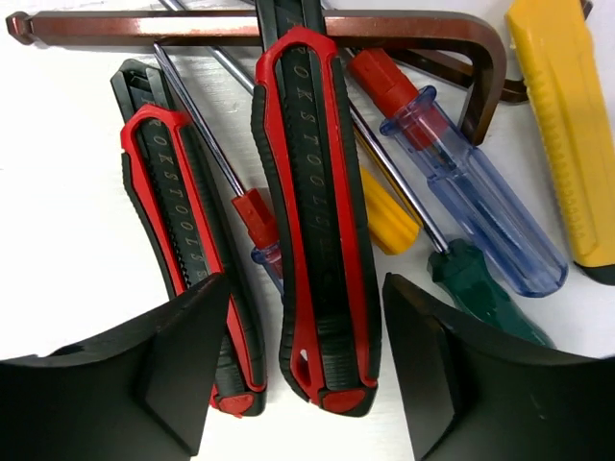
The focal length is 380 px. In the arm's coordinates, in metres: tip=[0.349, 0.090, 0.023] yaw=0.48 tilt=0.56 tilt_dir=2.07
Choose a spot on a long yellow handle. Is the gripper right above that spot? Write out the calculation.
Long yellow handle: pixel (567, 126)
Spot straight below the gripper: (304, 281)
Gap right in the image ≈ 0.095 m
Gap up in the image ≈ 0.059 m
Image right, in the arm's axes = (cos(yaw), sin(yaw)) = (cos(0.48), sin(0.48)) = (0.887, 0.462)
Image up, in the arm's axes = (-sin(yaw), cos(yaw)) = (-0.462, 0.887)
Move = gap right · image right + gap up · image up = 0.095 · (0.887, 0.462) + 0.059 · (-0.462, 0.887) = (0.057, 0.096) m
Goal = tip + move = (0.349, 0.090) + (0.057, 0.096) = (0.406, 0.186) m
Distance to move = √(0.057² + 0.096²) = 0.112 m
Lined up (within 0.02 m)? 0.112 ≥ 0.02, so no
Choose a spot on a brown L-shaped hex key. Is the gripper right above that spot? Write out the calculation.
Brown L-shaped hex key: pixel (231, 29)
Spot straight below the gripper: (304, 281)
Gap right in the image ≈ -0.023 m
Gap up in the image ≈ 0.091 m
Image right, in the arm's axes = (cos(yaw), sin(yaw)) = (cos(0.48), sin(0.48)) = (0.887, 0.462)
Image up, in the arm's axes = (-sin(yaw), cos(yaw)) = (-0.462, 0.887)
Move = gap right · image right + gap up · image up = -0.023 · (0.887, 0.462) + 0.091 · (-0.462, 0.887) = (-0.062, 0.070) m
Goal = tip + move = (0.349, 0.090) + (-0.062, 0.070) = (0.287, 0.160) m
Distance to move = √((-0.062)² + 0.070²) = 0.094 m
Lined up (within 0.02 m)? 0.094 ≥ 0.02, so no
